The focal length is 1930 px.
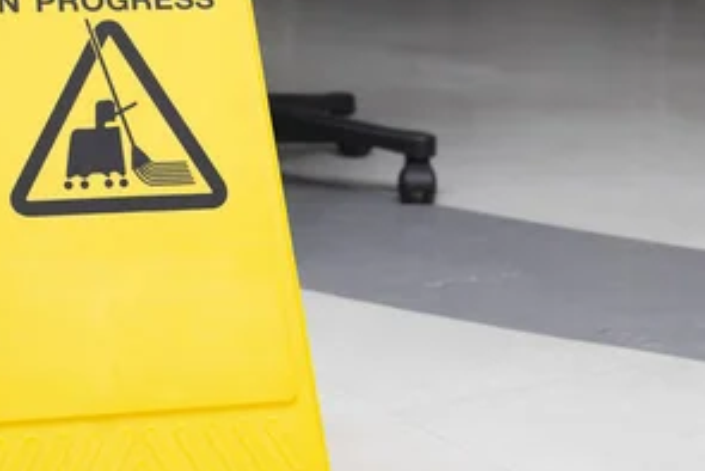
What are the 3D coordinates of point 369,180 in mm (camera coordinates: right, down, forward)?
(28, -92, 3222)

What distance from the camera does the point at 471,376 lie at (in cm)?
218

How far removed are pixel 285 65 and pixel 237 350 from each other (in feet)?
9.15

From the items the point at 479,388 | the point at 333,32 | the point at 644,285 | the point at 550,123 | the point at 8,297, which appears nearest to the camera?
the point at 8,297

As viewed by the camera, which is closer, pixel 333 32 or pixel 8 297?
pixel 8 297

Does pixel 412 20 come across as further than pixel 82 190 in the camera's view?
Yes

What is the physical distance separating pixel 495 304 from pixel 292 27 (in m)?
2.67

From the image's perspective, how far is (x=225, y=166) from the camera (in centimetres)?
167

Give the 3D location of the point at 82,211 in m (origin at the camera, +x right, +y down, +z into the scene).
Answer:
(-0.23, -0.02, 1.64)

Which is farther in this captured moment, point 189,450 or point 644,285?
point 644,285

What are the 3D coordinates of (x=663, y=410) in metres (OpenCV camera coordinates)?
(0.33, 0.19, 2.07)

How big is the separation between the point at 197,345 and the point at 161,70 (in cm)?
24

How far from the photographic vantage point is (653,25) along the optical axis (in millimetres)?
5407

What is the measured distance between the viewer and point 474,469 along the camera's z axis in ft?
6.18

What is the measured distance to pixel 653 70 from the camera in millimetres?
4548

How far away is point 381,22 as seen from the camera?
524 centimetres

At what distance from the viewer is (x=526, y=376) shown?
2.19m

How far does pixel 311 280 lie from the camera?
8.46 feet

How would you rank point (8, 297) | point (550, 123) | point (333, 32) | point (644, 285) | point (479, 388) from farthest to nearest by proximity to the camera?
point (333, 32) > point (550, 123) > point (644, 285) > point (479, 388) > point (8, 297)

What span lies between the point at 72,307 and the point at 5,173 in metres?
0.13

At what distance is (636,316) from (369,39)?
8.35 feet

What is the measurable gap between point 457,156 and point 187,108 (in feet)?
5.92

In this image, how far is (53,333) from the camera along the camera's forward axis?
1614 mm
